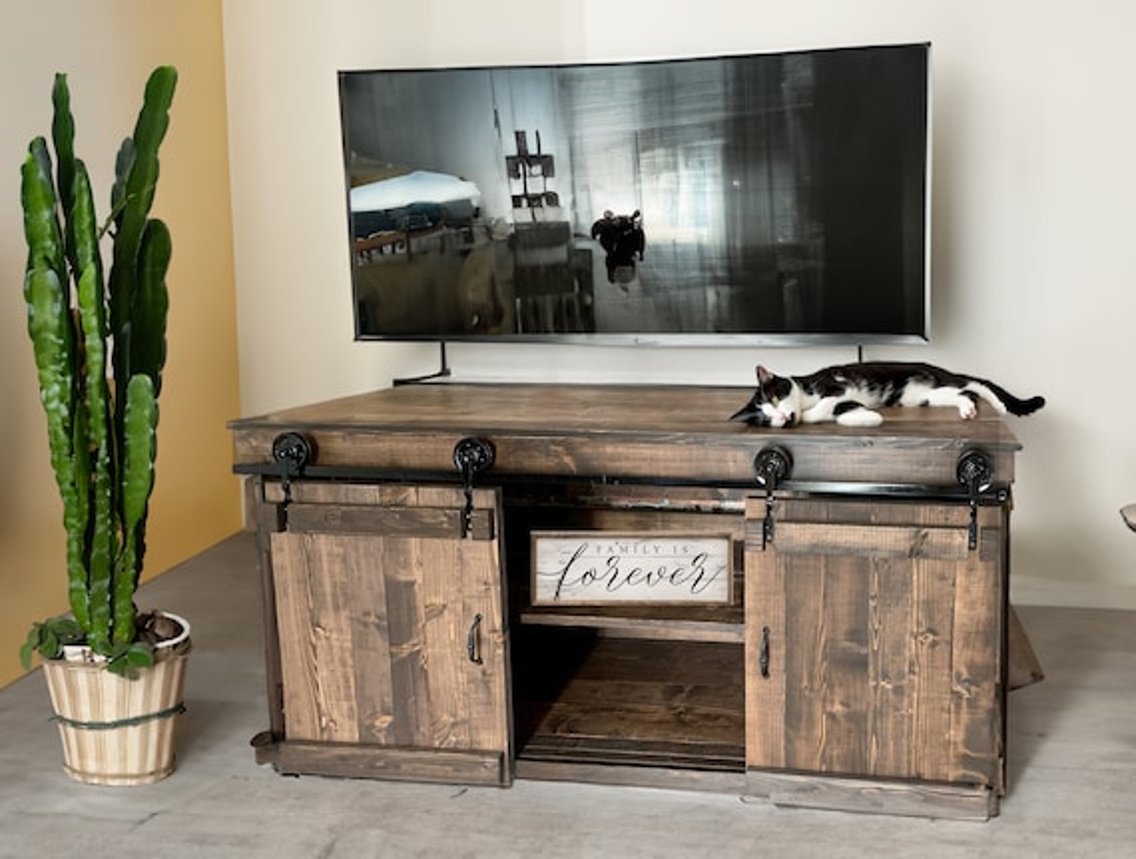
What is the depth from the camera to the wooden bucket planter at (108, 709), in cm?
233.0
